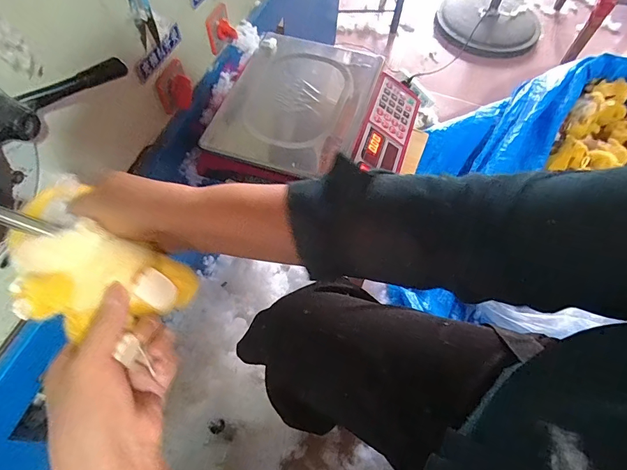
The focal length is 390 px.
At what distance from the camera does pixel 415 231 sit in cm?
29.7

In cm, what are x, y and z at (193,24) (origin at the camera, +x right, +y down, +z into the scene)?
(-18.0, -31.6, 58.7)

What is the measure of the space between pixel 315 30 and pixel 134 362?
169.5 centimetres

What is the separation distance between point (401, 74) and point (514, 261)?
123.5 cm

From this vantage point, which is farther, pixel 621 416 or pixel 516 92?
pixel 516 92

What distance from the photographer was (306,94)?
0.646 metres

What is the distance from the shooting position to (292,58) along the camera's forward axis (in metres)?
0.680

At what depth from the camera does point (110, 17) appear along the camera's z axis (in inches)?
17.18

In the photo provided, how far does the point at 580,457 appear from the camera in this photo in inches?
7.13

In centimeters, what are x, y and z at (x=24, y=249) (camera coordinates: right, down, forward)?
(-19.6, 1.0, 26.5)

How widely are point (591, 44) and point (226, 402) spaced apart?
207.6 cm

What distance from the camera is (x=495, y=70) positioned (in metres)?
1.538

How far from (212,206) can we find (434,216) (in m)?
0.165

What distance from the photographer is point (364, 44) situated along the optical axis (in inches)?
60.32

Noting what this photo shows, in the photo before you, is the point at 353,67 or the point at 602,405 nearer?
the point at 602,405

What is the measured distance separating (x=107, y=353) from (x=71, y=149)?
29.8 centimetres

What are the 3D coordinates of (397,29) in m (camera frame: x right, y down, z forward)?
(0.340, -0.830, 1.580)

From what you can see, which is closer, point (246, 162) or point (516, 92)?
point (246, 162)

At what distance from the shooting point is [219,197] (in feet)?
0.957

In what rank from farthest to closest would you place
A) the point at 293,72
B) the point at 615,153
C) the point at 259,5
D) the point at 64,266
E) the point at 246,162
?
1. the point at 615,153
2. the point at 259,5
3. the point at 293,72
4. the point at 246,162
5. the point at 64,266

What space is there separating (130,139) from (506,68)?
5.019 feet

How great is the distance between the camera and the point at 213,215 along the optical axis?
29.1 centimetres

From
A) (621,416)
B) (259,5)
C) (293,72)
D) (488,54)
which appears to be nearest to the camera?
(621,416)
